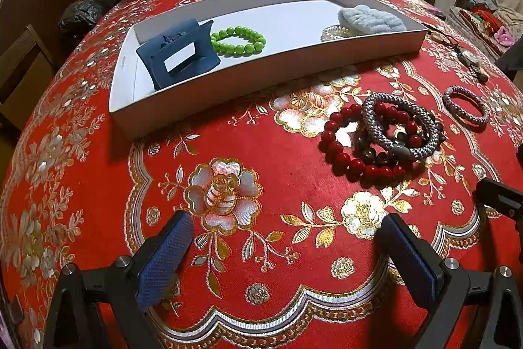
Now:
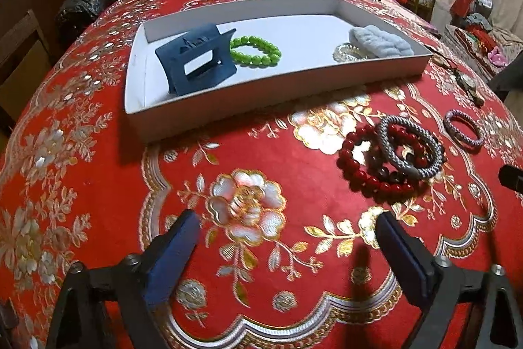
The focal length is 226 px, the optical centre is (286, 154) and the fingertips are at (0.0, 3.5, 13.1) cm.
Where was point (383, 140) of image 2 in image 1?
[368, 119]
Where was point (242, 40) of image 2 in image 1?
[228, 32]
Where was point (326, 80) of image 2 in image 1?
[310, 61]
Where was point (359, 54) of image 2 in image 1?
[349, 35]
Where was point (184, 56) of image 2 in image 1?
[162, 52]
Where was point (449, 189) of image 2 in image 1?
[449, 171]
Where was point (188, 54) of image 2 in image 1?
[166, 49]
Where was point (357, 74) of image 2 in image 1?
[344, 53]
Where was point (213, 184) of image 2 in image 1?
[191, 175]
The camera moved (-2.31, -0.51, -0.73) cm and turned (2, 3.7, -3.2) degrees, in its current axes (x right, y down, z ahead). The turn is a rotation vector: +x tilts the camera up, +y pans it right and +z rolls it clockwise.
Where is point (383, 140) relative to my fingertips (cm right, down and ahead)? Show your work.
In image 1: (368, 119)
Lens distortion: too large to triangulate
Estimated depth ≈ 14.6 cm
Right of the camera ≈ 6.7 cm
Down from the camera ≈ -0.9 cm
Offset = (right, down, depth) - fingertips = (6.7, -0.9, 14.6) - (0.0, 3.5, 13.1) = (6.7, -4.4, 1.5) cm
If I closed now, would that point be between the fingertips? no
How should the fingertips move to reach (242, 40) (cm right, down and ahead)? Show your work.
In image 1: (228, 32)
Lens distortion: too large to triangulate
Estimated depth ≈ 23.4 cm
Right of the camera ≈ -5.1 cm
Down from the camera ≈ -13.1 cm
Offset = (right, down, depth) - fingertips = (-5.1, -13.1, 23.4) - (0.0, 3.5, 13.1) = (-5.1, -16.6, 10.3) cm
If I closed now, would that point be between the fingertips? no
